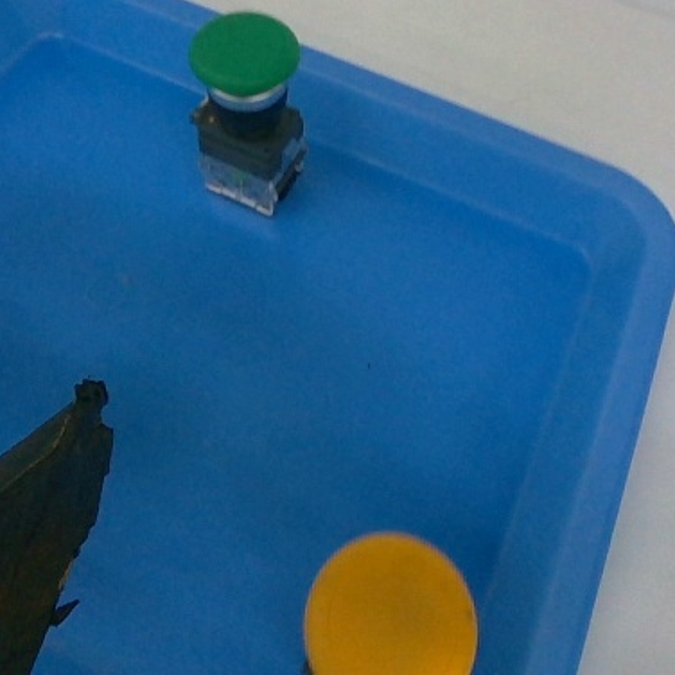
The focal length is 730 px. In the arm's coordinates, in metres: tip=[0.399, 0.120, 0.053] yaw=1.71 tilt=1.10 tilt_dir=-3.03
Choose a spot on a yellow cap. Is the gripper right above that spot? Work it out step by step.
Yellow cap: pixel (392, 611)
Going straight down, the gripper lands at: (362, 546)
Gap right in the picture: about 0.007 m
Gap up in the picture: about -0.013 m
Picture right, in the arm's axes = (cos(yaw), sin(yaw)) = (cos(1.71), sin(1.71)) = (-0.139, 0.990)
Picture up, in the arm's axes = (-sin(yaw), cos(yaw)) = (-0.990, -0.139)
Move = gap right * picture right + gap up * picture up = 0.007 * (-0.139, 0.990) + (-0.013) * (-0.990, -0.139) = (0.012, 0.009) m
Goal = tip + move = (0.399, 0.120) + (0.012, 0.009) = (0.411, 0.129) m
Length of the move = sqrt(0.012^2 + 0.009^2) = 0.015 m
Lined up (within 0.02 m)? 0.015 < 0.02, so yes
